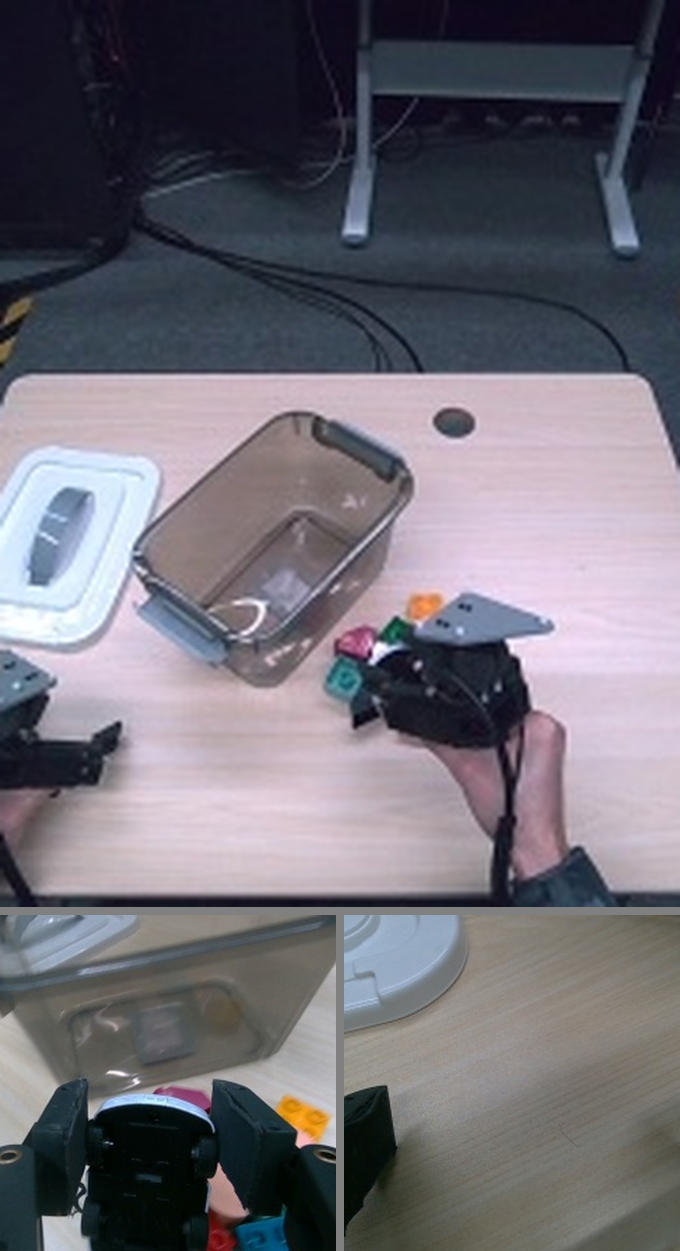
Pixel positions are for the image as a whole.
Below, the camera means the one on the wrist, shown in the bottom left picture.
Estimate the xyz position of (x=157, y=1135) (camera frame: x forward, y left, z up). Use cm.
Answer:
(9.1, 0.3, -1.6)

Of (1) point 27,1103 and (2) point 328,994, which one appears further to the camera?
(2) point 328,994

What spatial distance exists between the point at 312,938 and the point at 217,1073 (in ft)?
0.42

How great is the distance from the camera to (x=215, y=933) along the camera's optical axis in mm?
406

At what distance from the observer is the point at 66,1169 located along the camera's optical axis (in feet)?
0.22

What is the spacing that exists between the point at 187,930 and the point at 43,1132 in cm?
41.1

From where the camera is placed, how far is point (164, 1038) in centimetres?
19.9

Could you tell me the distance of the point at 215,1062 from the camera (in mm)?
247

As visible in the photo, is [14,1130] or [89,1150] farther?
[14,1130]

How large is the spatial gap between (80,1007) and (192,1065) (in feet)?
0.35

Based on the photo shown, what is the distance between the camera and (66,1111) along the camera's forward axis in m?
0.07

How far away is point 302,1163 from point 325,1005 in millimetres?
296

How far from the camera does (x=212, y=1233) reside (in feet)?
0.56

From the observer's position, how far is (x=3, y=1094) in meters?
0.25

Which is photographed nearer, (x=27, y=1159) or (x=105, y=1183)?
(x=27, y=1159)

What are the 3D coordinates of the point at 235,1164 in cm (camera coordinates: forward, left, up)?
(8.5, -1.8, -2.2)

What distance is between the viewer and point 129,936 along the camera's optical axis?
0.41 meters
